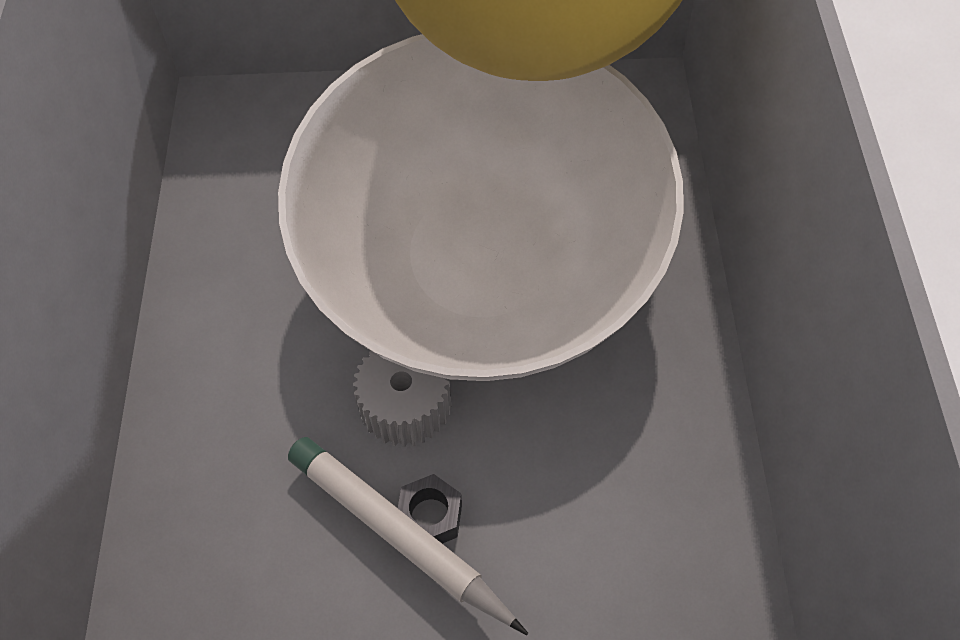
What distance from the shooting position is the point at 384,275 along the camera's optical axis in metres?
0.463

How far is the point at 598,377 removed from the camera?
459mm

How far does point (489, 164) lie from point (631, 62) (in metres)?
0.132

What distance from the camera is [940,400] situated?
0.872 feet

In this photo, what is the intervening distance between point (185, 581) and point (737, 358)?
0.266 m

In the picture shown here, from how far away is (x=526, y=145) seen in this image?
48.3 cm

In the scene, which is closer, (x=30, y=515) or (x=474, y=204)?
(x=30, y=515)

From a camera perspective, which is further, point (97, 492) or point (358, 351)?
point (358, 351)

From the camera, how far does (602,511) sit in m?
0.426

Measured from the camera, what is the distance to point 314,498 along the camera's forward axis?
0.431 metres

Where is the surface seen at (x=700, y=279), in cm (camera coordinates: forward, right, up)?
(48.6, 10.9, 2.0)

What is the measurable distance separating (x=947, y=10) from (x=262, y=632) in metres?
0.515

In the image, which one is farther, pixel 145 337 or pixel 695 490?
pixel 145 337

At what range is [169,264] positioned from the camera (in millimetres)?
497

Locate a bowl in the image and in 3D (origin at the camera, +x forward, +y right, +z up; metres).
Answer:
[478, 211], at (0.481, -0.001, 0.053)

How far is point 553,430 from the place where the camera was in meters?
0.446

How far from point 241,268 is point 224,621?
17.5 centimetres

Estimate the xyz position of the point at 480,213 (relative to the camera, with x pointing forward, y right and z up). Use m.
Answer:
(0.480, 0.000, 0.052)

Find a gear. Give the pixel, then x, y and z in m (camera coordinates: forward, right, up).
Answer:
(400, 401), at (0.429, -0.035, -0.035)
